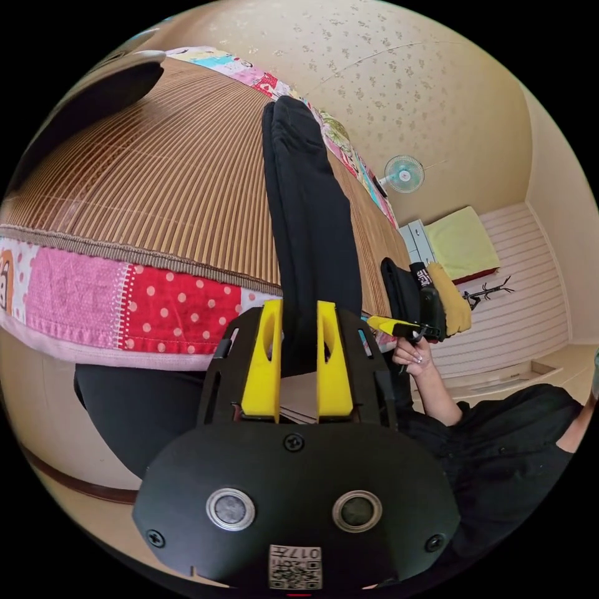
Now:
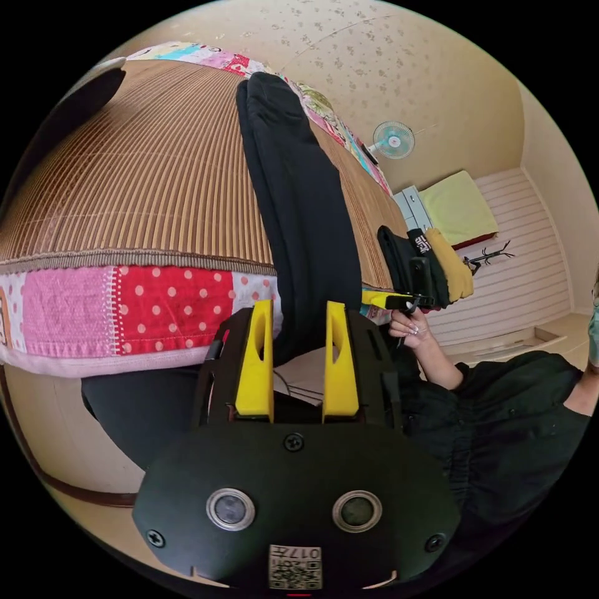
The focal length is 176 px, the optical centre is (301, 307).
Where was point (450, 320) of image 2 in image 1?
[447, 353]
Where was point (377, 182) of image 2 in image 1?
[385, 215]
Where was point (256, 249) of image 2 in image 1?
[265, 269]
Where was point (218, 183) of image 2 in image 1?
[237, 202]
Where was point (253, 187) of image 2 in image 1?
[269, 210]
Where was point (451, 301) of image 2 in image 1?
[448, 334]
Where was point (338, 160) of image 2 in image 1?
[350, 191]
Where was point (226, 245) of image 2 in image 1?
[238, 261]
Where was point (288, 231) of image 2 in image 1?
[298, 256]
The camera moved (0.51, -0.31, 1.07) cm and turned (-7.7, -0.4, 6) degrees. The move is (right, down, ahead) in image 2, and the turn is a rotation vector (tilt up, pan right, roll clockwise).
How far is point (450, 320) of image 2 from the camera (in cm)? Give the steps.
In image 1: (447, 353)
Lens distortion: too large to triangulate
Depth by eye ≈ 239.7 cm
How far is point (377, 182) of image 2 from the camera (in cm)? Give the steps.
In image 1: (385, 215)
Lens distortion: too large to triangulate
Depth by eye ≈ 113.3 cm
